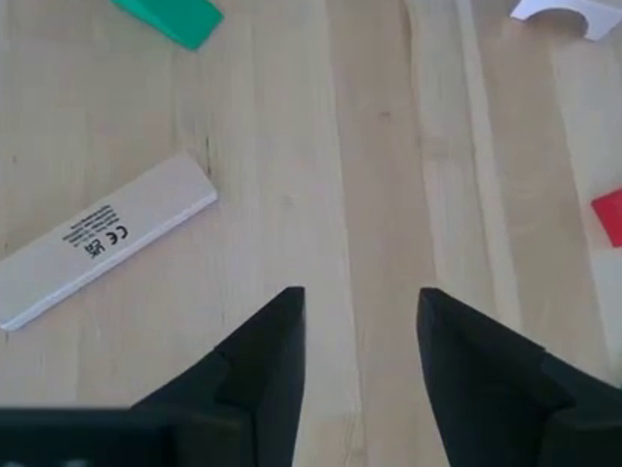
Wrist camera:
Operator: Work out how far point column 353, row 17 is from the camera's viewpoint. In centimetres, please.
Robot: Depth: 30.5 cm.
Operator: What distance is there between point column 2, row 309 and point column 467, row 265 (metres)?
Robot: About 0.239 m, straight-line.
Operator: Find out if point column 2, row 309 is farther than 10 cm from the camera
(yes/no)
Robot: Yes
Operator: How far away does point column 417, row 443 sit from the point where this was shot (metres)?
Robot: Approximately 0.249 m.
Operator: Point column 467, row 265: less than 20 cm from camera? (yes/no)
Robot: No
